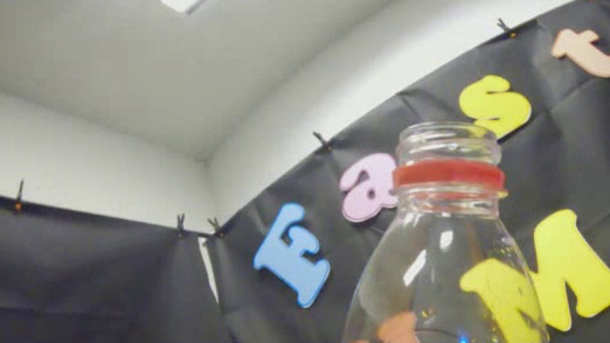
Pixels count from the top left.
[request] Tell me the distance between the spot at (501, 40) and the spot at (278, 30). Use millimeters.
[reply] Close to 1094 mm.
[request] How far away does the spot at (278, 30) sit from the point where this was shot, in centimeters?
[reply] That's 185.5 cm.
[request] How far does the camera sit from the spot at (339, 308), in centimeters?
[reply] It's about 101.2 cm away.
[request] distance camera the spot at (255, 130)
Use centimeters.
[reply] Looks like 199.8 cm.
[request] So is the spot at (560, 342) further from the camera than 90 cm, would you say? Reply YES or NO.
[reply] NO
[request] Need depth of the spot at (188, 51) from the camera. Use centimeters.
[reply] 180.7 cm.
